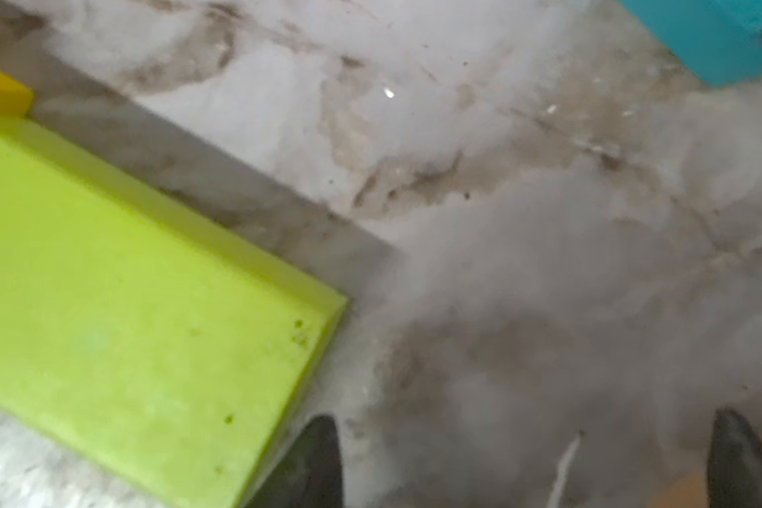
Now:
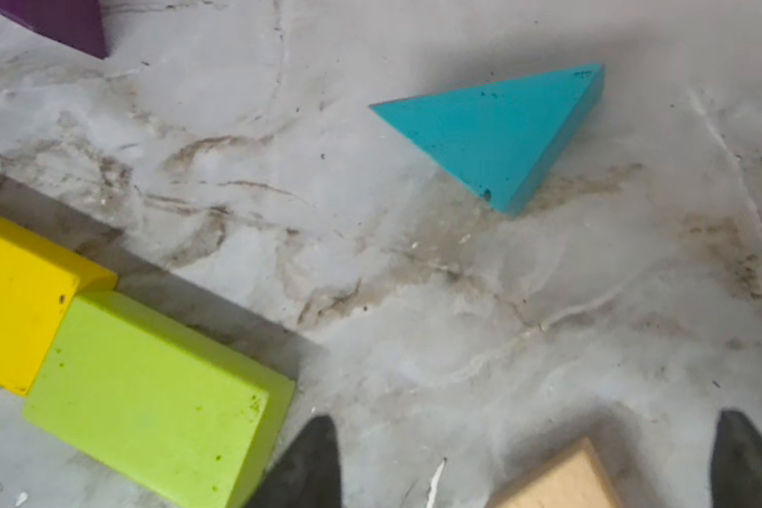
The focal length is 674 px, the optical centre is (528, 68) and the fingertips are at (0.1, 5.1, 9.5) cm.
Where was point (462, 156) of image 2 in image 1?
out of view
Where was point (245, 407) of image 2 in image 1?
[284, 338]
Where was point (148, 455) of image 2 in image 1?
[95, 403]
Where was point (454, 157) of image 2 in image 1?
out of view
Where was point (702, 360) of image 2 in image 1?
out of view
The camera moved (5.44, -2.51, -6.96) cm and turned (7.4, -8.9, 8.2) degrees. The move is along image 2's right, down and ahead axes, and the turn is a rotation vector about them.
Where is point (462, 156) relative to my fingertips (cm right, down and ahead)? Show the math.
In image 1: out of view, so can't triangulate
Estimated depth ≈ 15.7 cm
Right of the camera ≈ -1.5 cm
Down from the camera ≈ 1.9 cm
From the fingertips = (right, down, depth) − fingertips = (-1.5, 1.9, 15.7) − (0.1, 5.1, 9.5) = (-1.6, -3.2, 6.2) cm
Between the fingers? no
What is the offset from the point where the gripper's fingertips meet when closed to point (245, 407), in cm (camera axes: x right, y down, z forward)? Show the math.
In image 1: (284, 338)
Lens distortion: small
Corrected for the turn = (284, 338) rotated by (-7.4, 8.9, -8.2) degrees = (433, 458)
Parallax in x = 433 − 245 = 188 px
Pixels from centre = 433 − 528 = -95 px
Depth = (focal length × move right − pixels from centre × move ahead) / parallax = (674 × 5.44 − (-95) × (-6.96)) / 188 = (3666.56 − 661.2) / 188 = 3005.36 / 188 = 16.0 cm
Right of the camera ≈ -6.7 cm
Down from the camera ≈ 7.5 cm
From the fingertips = (right, down, depth) − fingertips = (-6.7, 7.5, 16.0) − (0.1, 5.1, 9.5) = (-6.8, 2.4, 6.5) cm
Between the fingers? no
